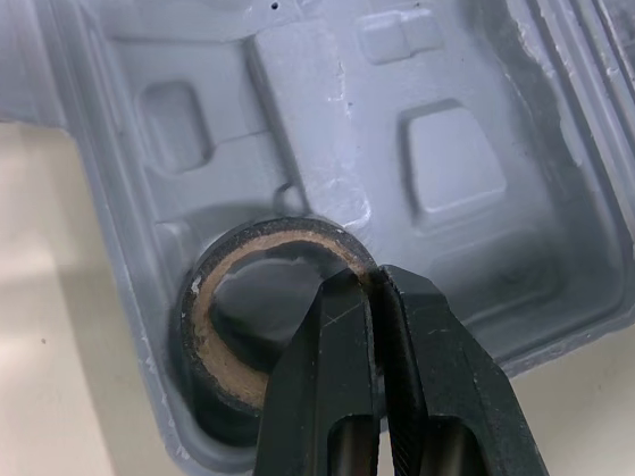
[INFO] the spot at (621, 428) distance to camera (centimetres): 12
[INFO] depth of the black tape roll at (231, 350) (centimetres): 10
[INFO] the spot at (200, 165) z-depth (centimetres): 11
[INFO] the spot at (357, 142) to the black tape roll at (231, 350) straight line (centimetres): 6
